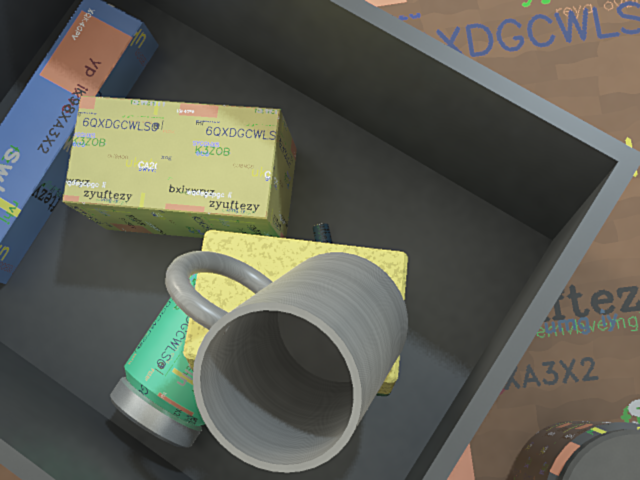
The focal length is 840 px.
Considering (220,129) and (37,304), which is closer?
(220,129)

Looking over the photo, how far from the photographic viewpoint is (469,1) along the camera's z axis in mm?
564

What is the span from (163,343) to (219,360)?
141 mm

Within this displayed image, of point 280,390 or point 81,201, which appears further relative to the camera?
point 81,201

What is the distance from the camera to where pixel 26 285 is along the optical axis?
0.55 meters

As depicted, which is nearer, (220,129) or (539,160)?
(539,160)

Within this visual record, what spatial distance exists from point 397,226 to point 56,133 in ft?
0.73

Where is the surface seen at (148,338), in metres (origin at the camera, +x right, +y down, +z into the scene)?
(-0.099, 0.057, 0.484)

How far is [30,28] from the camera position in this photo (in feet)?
1.85

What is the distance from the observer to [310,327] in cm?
40.9

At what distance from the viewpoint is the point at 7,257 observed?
537 millimetres

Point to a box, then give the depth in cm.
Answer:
(181,167), 47.8 cm

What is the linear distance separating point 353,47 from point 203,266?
0.14 meters

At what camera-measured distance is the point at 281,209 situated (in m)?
0.51

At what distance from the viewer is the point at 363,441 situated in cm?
51.0

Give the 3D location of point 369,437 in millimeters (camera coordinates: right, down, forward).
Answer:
(30, 120, 510)

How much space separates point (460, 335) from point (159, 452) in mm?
199

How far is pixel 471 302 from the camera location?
0.52 metres
